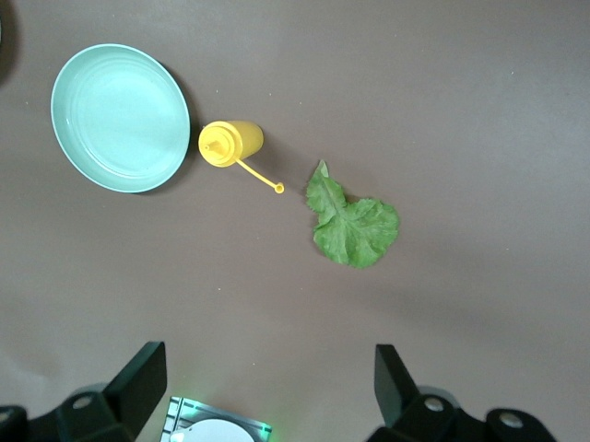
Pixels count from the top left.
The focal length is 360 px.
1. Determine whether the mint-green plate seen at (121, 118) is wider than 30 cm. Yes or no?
No.
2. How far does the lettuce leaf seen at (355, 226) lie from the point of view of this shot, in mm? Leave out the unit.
523
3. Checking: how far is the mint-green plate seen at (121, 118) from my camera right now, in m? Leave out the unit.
0.509
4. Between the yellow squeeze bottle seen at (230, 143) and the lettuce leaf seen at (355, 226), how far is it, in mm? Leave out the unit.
236
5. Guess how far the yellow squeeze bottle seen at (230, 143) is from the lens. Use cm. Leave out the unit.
36.5
